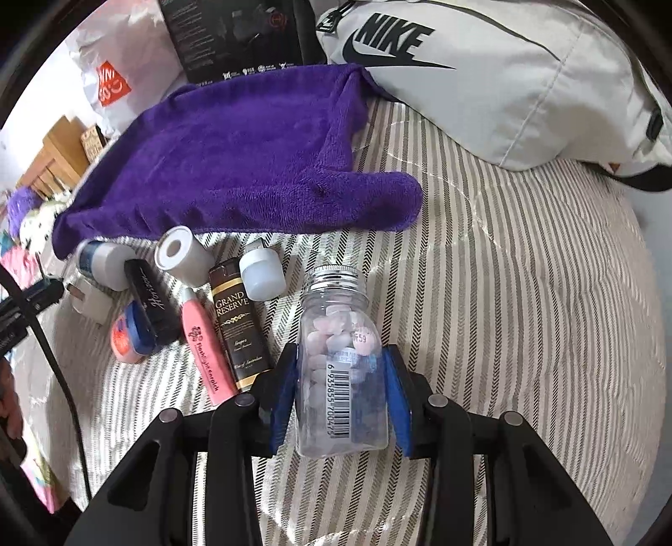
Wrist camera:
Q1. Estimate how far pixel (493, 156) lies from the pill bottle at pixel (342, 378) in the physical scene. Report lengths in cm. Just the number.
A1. 20.5

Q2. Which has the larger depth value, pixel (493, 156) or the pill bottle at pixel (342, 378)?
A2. pixel (493, 156)

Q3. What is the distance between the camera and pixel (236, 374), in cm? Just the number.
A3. 11.7

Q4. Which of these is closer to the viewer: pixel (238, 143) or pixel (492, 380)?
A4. pixel (492, 380)

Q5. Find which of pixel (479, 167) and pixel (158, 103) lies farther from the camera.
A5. pixel (158, 103)

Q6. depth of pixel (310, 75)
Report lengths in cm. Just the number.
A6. 20.8

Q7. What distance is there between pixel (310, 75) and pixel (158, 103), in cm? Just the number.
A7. 23.6

